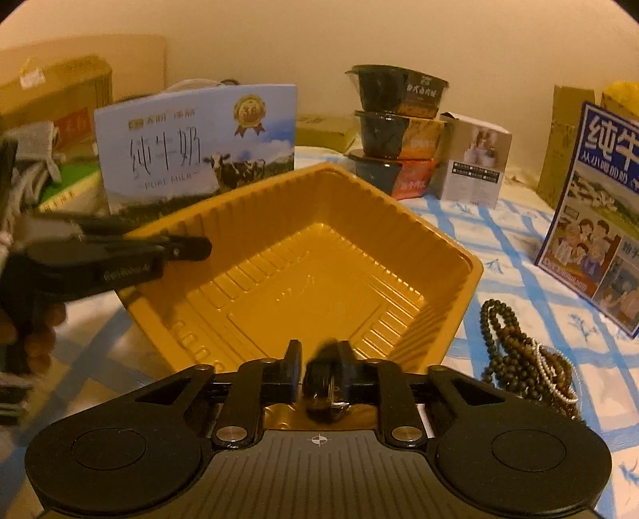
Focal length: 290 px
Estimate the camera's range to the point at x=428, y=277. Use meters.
0.307 m
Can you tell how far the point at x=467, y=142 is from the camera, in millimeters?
509 mm
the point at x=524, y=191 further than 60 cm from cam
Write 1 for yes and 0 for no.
1
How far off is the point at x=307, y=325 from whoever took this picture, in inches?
10.0 in
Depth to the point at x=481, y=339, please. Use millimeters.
266 mm
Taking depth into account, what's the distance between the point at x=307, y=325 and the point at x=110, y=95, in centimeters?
93.5 cm
